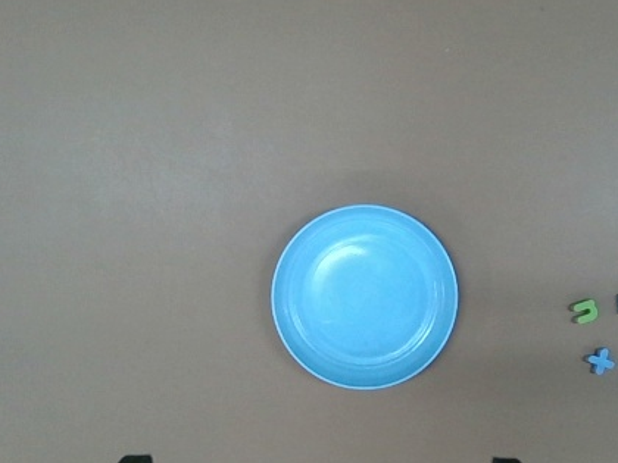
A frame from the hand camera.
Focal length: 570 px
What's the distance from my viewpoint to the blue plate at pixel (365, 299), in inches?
24.5 in
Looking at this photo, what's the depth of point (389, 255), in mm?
620 mm
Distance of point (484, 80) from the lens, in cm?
61.6 cm
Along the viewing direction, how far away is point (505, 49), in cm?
61.4 cm
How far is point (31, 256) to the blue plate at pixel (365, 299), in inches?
14.8 in
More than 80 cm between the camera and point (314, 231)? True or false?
false
